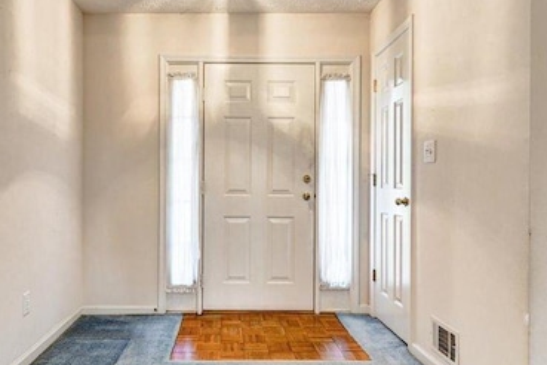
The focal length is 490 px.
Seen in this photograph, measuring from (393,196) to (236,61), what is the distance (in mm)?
1551

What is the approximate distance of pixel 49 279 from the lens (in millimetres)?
2914

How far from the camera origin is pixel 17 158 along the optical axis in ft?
8.02

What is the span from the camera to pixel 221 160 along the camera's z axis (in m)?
3.79

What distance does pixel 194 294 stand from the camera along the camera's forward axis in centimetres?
374

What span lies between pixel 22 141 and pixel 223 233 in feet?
5.56

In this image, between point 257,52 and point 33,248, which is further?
point 257,52

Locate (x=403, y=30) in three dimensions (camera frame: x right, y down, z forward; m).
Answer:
(0.80, -0.94, 3.17)

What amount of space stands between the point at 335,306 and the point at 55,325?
206 centimetres

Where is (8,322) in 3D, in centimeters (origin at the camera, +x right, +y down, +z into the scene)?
(-134, 71, 233)

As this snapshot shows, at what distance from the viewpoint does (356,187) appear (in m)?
3.88

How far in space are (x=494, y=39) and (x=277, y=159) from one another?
6.40 feet

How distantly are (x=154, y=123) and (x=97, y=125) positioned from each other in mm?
445

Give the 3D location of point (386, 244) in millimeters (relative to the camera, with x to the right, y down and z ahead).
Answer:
(777, 435, 3522)

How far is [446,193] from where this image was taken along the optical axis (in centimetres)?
258

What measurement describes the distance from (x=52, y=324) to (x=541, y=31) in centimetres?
297

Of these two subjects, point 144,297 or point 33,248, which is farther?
point 144,297

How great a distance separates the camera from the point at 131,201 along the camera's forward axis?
145 inches

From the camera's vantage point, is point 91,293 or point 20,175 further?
point 91,293

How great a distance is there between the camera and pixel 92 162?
3654 millimetres

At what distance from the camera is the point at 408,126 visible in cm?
310
